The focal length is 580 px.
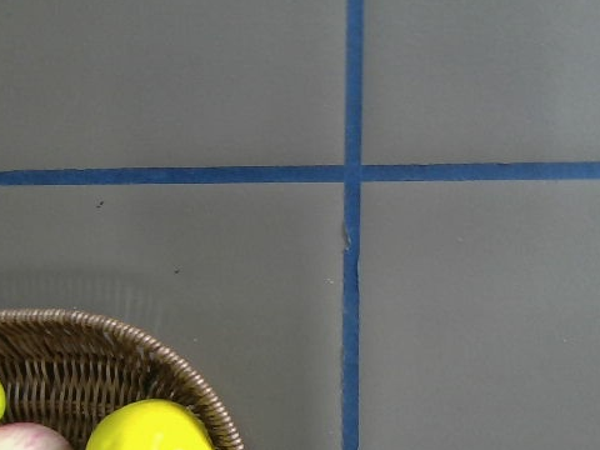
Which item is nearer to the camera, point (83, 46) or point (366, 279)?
point (366, 279)

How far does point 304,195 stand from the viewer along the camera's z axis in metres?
0.353

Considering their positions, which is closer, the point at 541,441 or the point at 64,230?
the point at 541,441

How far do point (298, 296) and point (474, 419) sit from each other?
0.129 metres

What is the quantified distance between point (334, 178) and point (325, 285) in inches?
2.58

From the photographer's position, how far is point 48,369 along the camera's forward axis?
0.367 m

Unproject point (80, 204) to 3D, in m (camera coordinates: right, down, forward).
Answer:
(-0.140, -0.013, 0.378)

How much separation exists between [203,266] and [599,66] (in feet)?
0.853

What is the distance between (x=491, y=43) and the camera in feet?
1.091

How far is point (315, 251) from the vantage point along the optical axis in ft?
1.156

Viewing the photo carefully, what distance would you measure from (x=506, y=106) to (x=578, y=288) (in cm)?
11.3

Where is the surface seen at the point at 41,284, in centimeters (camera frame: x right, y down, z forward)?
(-16.8, 3.9, 38.4)

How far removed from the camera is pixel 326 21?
349mm

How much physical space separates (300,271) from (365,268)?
0.040 metres

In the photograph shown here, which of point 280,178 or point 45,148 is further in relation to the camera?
point 45,148

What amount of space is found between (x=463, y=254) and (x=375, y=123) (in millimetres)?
94

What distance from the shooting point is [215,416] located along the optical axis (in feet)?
1.054

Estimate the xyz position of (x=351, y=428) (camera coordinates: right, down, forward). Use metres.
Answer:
(0.032, 0.126, 0.350)

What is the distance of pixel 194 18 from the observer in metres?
0.363

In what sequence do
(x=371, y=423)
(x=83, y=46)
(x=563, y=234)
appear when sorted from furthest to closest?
1. (x=83, y=46)
2. (x=371, y=423)
3. (x=563, y=234)

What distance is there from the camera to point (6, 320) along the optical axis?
13.29 inches

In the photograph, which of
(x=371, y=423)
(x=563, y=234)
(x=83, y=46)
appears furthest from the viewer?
(x=83, y=46)

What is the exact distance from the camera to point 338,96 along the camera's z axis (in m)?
0.348
